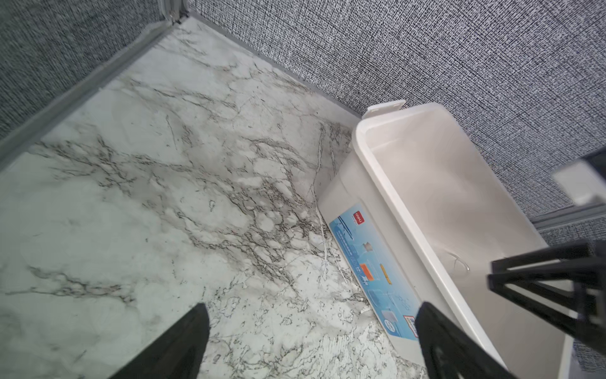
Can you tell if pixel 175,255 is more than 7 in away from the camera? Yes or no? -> yes
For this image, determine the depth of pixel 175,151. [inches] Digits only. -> 12.6
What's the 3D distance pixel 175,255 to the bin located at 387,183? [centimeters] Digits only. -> 27.0
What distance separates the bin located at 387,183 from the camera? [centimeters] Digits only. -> 22.2
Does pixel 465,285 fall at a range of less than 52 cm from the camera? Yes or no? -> yes
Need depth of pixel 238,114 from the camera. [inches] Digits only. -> 15.4
